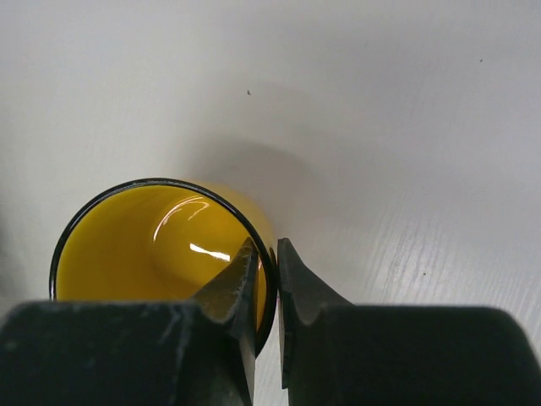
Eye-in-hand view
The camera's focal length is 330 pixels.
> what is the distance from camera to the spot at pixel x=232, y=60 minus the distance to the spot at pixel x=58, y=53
Approximately -3.3 cm.
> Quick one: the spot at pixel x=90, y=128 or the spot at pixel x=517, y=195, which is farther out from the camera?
The spot at pixel x=90, y=128.
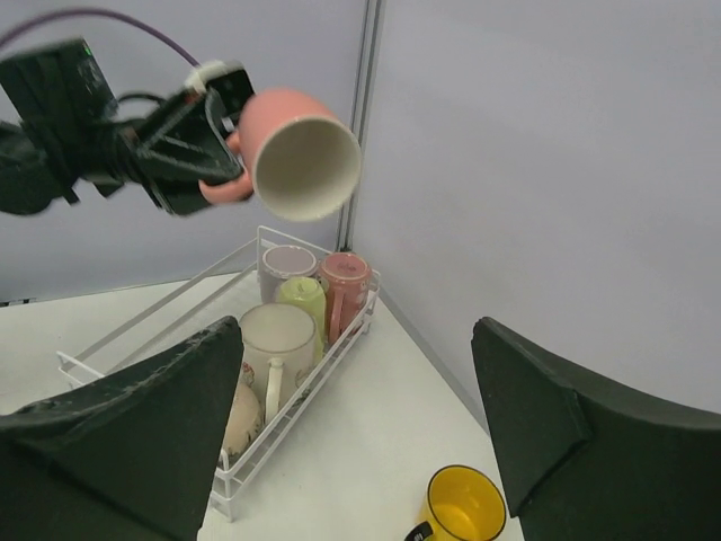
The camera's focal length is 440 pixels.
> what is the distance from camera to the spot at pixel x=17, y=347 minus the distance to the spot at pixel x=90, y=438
Approximately 61.0 cm.
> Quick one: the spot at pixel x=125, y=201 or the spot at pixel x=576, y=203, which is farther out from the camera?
The spot at pixel x=125, y=201.
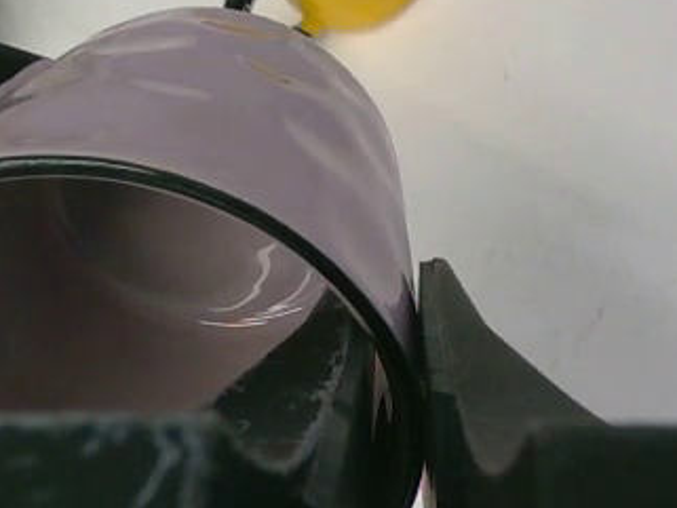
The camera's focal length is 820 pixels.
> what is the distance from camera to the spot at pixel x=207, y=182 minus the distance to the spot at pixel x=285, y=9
Approximately -34.5 cm.
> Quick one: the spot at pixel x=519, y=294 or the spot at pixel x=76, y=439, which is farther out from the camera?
The spot at pixel x=519, y=294.
